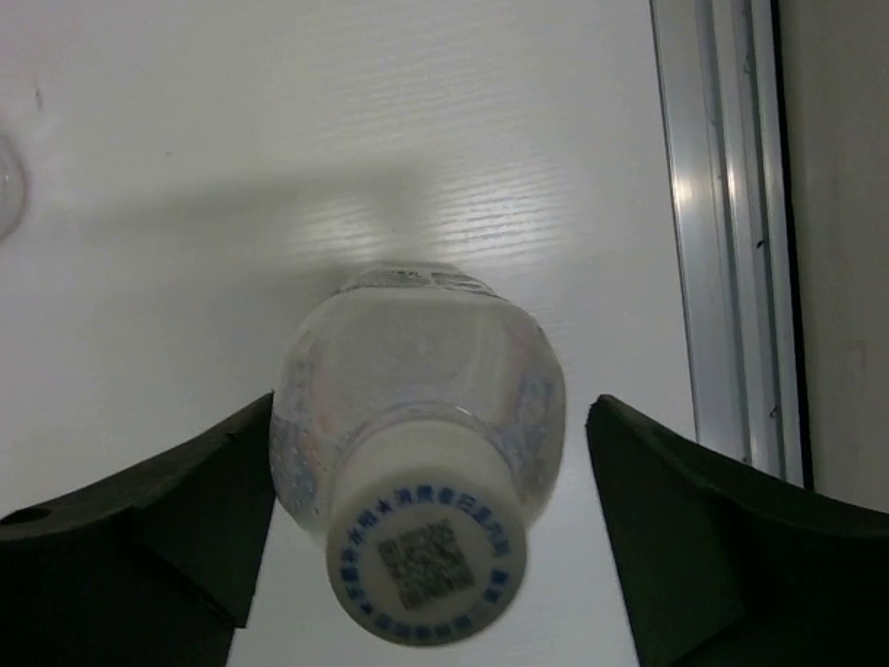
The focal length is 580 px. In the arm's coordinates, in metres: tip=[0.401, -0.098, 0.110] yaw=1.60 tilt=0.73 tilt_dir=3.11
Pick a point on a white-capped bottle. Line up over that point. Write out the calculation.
White-capped bottle: pixel (415, 377)
Spot straight below the gripper: (436, 407)
Error right in the picture ≈ -0.005 m
Error up in the picture ≈ 0.018 m
Picture right, in the arm's axes = (cos(yaw), sin(yaw)) = (cos(1.60), sin(1.60)) = (-0.029, 1.000)
Picture up, in the arm's axes = (-sin(yaw), cos(yaw)) = (-1.000, -0.029)
Move = error right × picture right + error up × picture up = -0.005 × (-0.029, 1.000) + 0.018 × (-1.000, -0.029) = (-0.018, -0.006) m
Target = tip + move = (0.401, -0.098) + (-0.018, -0.006) = (0.383, -0.104) m
Distance to move = √((-0.018)² + (-0.006)²) = 0.019 m
Lined up already (within 0.02 m)? 0.019 < 0.02, so yes
